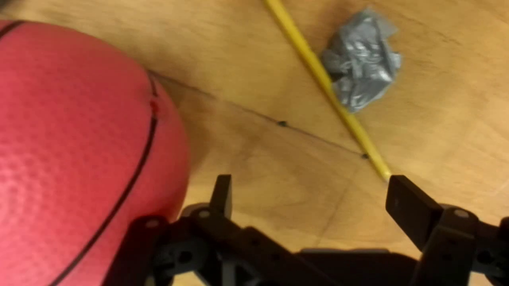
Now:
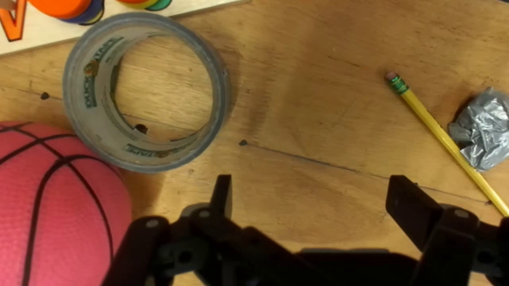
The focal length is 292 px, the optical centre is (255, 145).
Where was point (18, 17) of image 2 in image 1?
out of view
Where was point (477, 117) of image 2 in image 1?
[349, 39]
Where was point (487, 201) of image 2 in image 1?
[363, 153]
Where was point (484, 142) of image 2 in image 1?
[354, 73]
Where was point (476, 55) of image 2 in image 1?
out of view
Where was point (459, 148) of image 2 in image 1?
[331, 81]
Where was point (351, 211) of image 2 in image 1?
[205, 149]
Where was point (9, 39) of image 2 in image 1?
out of view
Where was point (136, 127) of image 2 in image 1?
out of view
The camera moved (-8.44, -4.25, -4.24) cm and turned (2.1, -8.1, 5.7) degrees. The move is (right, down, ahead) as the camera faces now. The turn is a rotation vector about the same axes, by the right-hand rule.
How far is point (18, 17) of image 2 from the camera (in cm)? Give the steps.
Match in image 1: out of view, so can't triangulate
Estimated depth: about 18.3 cm
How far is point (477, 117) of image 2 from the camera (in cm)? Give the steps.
Match in image 1: (349, 39)
Lens distortion: small
With the camera's turn undone = (349, 39) rotated by (-2.1, 8.1, -5.7) degrees = (384, 34)
Shift in x = 384 - 477 = -93 px
Pixels from centre = 384 - 255 = 129 px
Depth = (focal length * move right - pixels from centre * move ahead) / shift = (292 * (-8.44) - 129 * (-4.24)) / (-93) = (-2464.48 - (-546.96)) / (-93) = -1917.52 / (-93) = 20.6 cm
